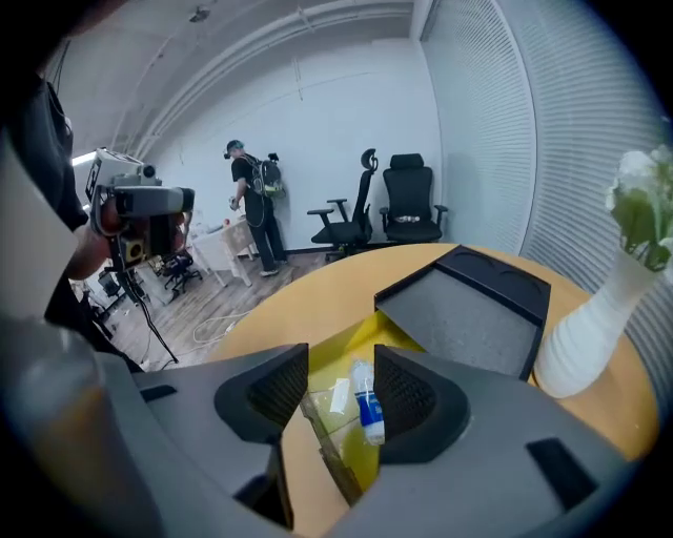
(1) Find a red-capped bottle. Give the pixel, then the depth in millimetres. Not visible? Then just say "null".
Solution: null
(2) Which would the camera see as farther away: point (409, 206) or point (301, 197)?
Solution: point (301, 197)
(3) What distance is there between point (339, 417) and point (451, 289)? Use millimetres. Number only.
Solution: 237
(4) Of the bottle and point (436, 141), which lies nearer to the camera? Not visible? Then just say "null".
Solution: bottle
